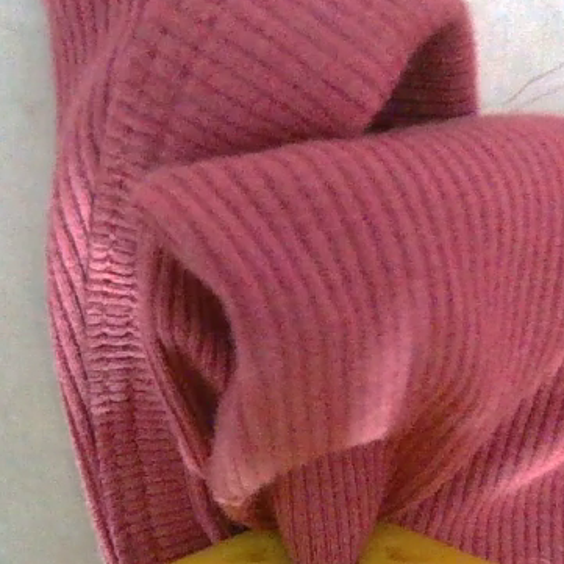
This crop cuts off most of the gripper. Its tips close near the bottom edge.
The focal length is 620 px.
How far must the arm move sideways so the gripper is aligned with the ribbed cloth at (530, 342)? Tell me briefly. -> 2.7 centimetres to the right.
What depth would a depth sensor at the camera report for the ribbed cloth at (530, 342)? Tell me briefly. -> 8.1 centimetres from the camera.
